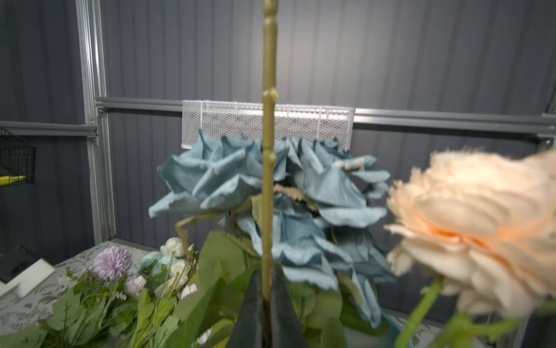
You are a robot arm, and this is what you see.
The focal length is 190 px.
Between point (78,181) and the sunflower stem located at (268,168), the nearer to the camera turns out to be the sunflower stem located at (268,168).
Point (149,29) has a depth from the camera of 59.2 cm.
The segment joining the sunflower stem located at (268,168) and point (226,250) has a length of 9.0 cm.
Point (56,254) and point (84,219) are 11.4 cm apart.
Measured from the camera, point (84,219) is 68.5 cm away.
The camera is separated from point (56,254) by 61.8 cm.
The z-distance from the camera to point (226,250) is 13.2 cm.
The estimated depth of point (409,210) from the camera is 9.4 cm.
